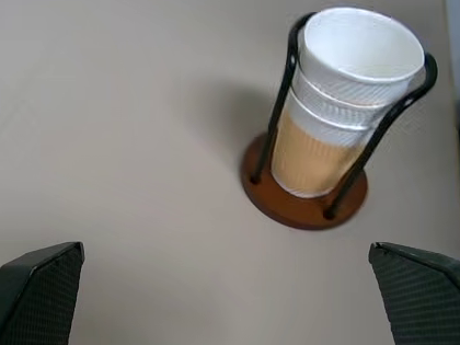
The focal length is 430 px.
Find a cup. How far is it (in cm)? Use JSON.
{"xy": [315, 150], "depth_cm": 29.6}
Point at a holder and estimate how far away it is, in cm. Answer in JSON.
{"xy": [325, 211], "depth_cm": 33.8}
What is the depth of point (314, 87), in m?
0.258
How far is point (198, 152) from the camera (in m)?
0.379
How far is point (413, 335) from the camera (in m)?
0.086
